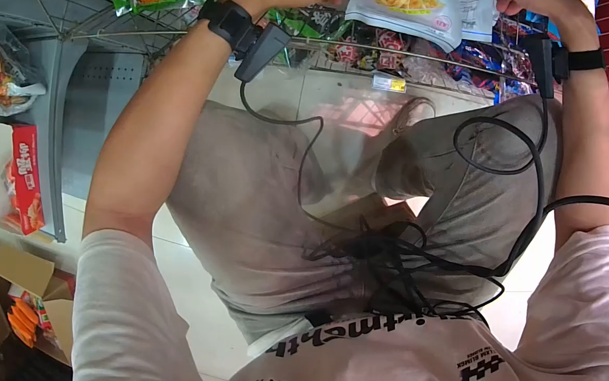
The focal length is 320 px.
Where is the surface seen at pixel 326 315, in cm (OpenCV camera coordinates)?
(2.8, 18.1, 44.3)

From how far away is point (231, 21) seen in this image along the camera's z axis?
27.3cm

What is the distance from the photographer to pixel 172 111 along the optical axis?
266 millimetres

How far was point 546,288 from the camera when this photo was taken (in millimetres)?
266

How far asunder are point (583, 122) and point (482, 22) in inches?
7.92

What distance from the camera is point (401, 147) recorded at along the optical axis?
0.664m

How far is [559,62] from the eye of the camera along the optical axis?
0.231 m

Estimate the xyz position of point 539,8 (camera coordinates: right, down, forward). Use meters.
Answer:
(0.244, -0.191, 0.230)

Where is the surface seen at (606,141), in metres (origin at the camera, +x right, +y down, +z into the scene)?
(0.310, -0.044, 0.220)

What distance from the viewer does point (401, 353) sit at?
0.300 metres

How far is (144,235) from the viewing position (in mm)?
299

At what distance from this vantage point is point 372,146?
2.788ft

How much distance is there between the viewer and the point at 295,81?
83.5 cm
